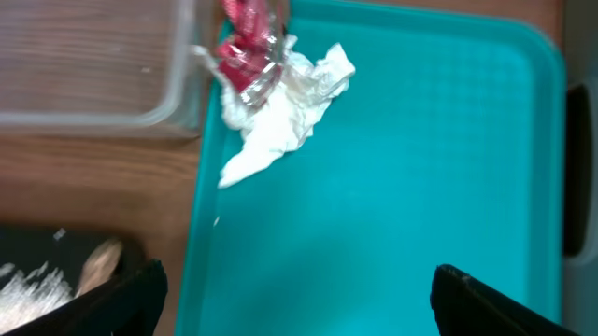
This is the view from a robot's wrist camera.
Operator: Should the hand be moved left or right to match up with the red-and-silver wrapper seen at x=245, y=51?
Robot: Left
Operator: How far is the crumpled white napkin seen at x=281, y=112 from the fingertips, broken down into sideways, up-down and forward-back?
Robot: Left 0.6 inches; up 0.2 inches; forward 6.5 inches
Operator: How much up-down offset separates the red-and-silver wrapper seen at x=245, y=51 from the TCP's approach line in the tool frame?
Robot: Up 2.0 inches
